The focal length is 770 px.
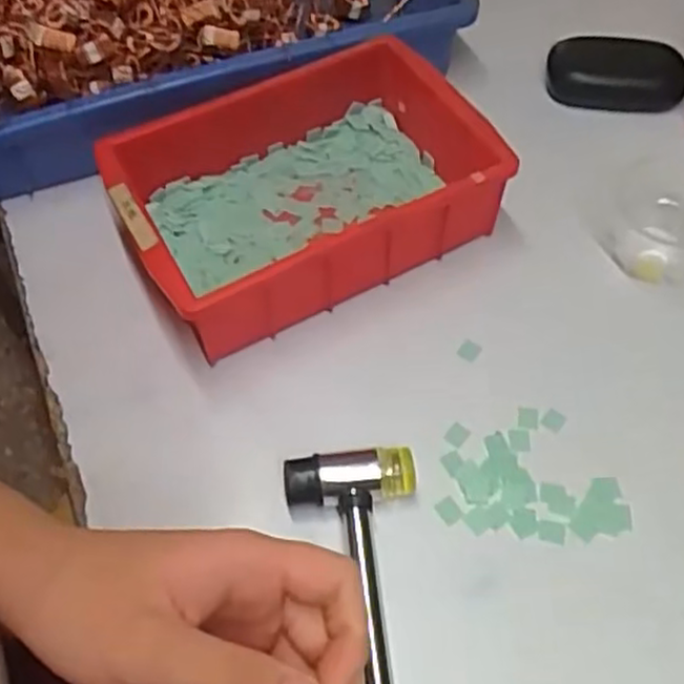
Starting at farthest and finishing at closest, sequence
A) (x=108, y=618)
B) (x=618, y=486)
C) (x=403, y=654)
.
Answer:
1. (x=618, y=486)
2. (x=403, y=654)
3. (x=108, y=618)

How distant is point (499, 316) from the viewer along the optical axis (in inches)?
16.76

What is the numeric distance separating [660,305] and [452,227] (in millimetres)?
125

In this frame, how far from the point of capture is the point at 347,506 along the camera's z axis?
0.360 meters

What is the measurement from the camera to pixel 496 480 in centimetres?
37.6

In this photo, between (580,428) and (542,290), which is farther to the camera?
(542,290)

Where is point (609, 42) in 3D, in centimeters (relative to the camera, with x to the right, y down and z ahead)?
(18.1, -20.2, 50.7)

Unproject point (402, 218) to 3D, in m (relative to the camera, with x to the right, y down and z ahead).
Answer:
(0.031, -0.064, 0.391)

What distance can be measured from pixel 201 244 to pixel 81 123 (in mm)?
104

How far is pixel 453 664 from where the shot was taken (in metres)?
0.339

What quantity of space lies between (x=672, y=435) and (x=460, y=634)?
14.5cm

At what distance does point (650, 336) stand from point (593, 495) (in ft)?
0.333

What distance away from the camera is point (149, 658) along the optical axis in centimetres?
23.5

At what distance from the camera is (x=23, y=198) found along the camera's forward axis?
0.458 meters

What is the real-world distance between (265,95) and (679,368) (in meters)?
0.275

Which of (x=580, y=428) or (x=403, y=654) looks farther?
(x=580, y=428)

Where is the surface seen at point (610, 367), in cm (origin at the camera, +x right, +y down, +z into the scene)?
(14.1, 1.2, 41.1)

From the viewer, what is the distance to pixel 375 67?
451mm

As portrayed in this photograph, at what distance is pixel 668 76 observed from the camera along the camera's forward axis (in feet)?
1.645

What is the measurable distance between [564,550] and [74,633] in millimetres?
220

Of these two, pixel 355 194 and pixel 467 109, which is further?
pixel 355 194

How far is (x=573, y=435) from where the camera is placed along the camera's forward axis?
392 mm

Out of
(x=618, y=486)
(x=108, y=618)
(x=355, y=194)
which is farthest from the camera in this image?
(x=355, y=194)
